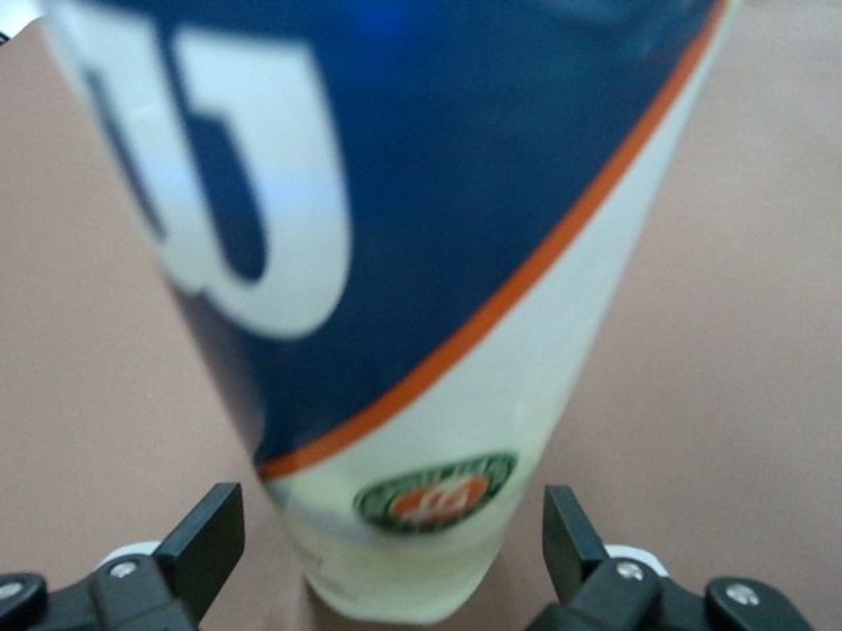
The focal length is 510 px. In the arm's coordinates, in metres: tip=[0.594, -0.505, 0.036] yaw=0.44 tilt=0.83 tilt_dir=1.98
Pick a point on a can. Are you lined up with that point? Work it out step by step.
Can: at (434, 303)
Where the gripper would land if lowered straight down: (393, 513)
Offset right in the picture ≈ 0.010 m
Offset up in the picture ≈ -0.010 m (measured in the arm's xy plane; from this camera angle, the point appears above the landing spot)
Picture right, in the arm's axes = (cos(yaw), sin(yaw)) = (cos(0.44), sin(0.44)) = (0.905, 0.426)
Picture up, in the arm's axes = (-sin(yaw), cos(yaw)) = (-0.426, 0.905)
Move = offset right × picture right + offset up × picture up = 0.010 × (0.905, 0.426) + (-0.010) × (-0.426, 0.905) = (0.013, -0.005) m
Goal = tip + move = (0.594, -0.505) + (0.013, -0.005) = (0.607, -0.510) m
Distance to move = √(0.013² + (-0.005)²) = 0.014 m
Lined up (within 0.02 m)? 0.014 < 0.02, so yes
